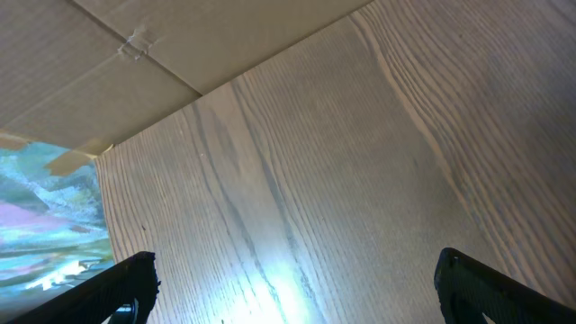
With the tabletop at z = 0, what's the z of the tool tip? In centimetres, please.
25.7
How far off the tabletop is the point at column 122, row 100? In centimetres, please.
7.3
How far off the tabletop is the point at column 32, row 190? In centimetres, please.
1.5
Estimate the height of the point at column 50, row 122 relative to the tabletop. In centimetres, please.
10.1
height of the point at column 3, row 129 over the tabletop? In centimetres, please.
12.8
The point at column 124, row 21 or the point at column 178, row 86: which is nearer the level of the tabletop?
point at column 178, row 86
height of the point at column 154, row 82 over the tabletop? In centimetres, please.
7.1
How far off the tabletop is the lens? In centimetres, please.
35.3
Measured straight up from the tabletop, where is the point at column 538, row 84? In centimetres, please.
0.0
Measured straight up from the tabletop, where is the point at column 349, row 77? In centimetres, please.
0.0
